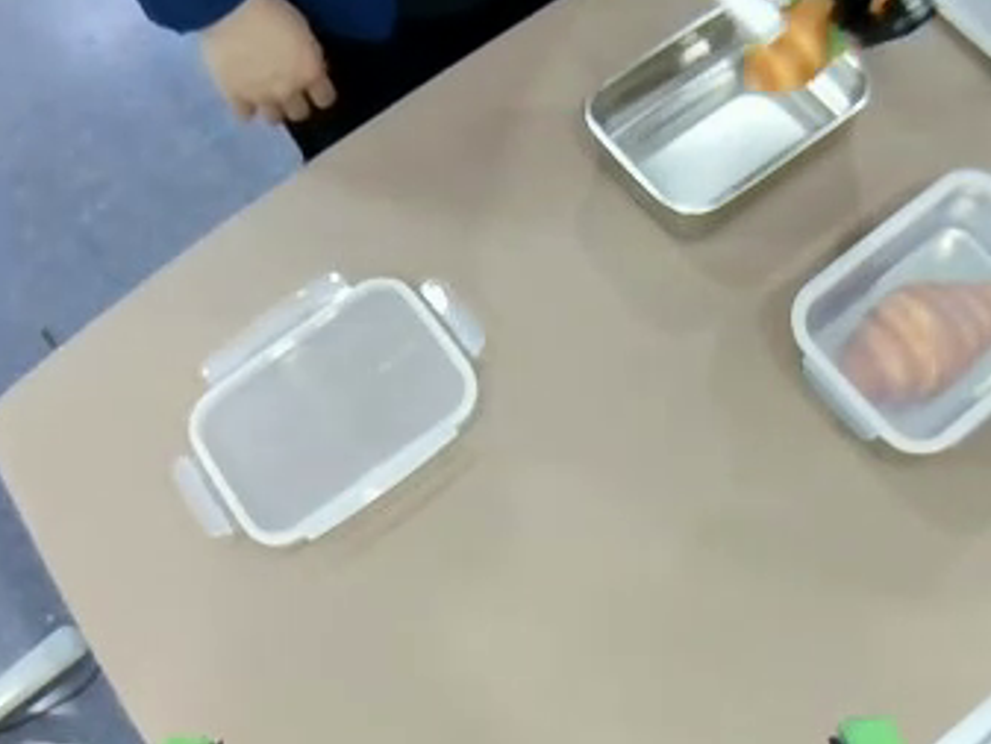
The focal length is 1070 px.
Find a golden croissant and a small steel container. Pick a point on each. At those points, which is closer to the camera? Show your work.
Golden croissant: pixel (927, 333), depth ≈ 64.5 cm
Small steel container: pixel (680, 122), depth ≈ 75.8 cm
Comparison: 64.5 < 75.8
Answer: golden croissant
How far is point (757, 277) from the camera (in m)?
0.717
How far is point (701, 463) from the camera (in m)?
0.685
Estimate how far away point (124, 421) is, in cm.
73.5
